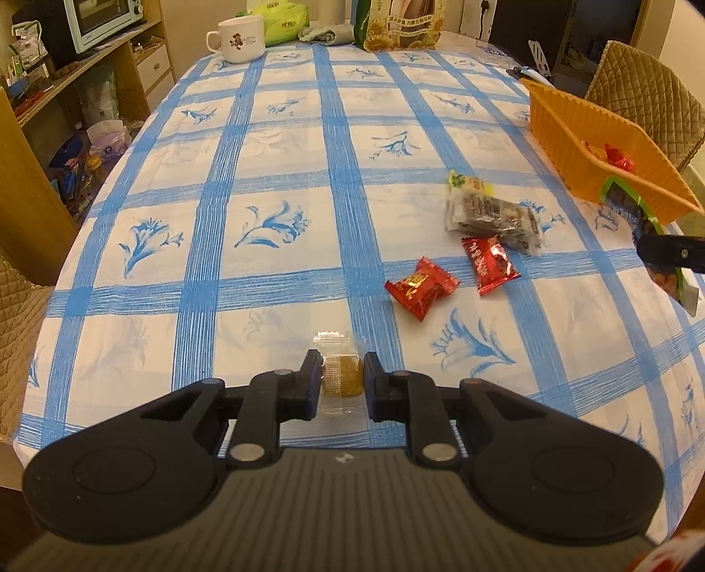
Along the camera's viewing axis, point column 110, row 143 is 79 centimetres out.
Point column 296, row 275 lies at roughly 23 centimetres from the camera.
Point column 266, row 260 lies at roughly 24 centimetres from the camera.
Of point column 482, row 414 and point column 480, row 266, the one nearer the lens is point column 482, row 414.
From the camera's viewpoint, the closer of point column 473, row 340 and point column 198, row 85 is point column 473, row 340.
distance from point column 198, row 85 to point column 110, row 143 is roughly 63 centimetres
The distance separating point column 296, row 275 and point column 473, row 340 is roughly 13 centimetres.
